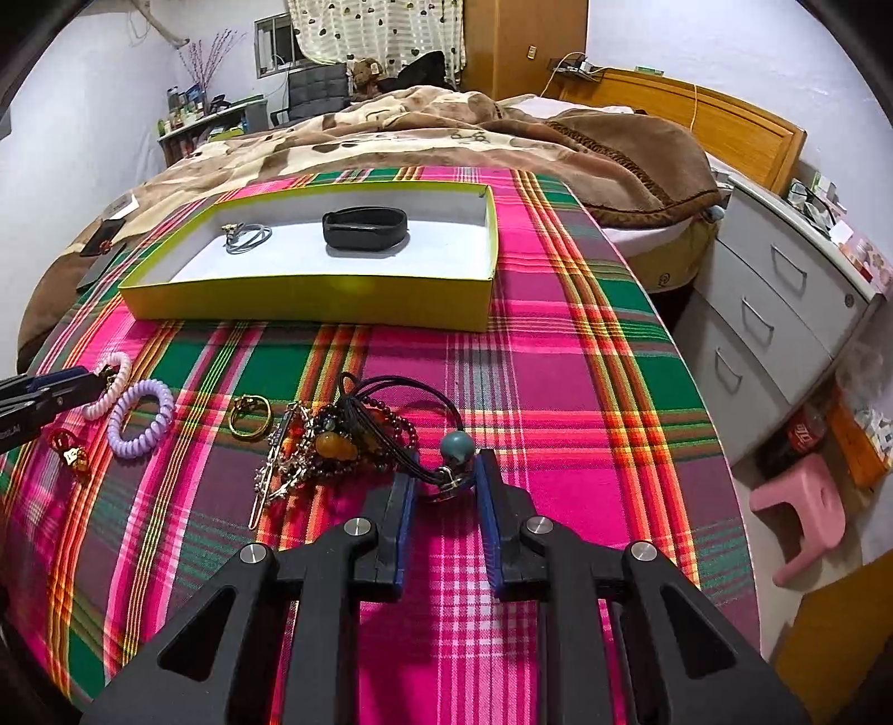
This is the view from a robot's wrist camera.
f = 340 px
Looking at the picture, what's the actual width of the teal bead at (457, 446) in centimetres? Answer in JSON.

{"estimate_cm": 1.3}

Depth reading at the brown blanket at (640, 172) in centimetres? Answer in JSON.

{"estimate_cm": 57.8}

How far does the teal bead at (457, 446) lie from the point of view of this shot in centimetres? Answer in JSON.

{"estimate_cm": 12.2}

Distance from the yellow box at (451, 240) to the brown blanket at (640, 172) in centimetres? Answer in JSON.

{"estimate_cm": 64.8}

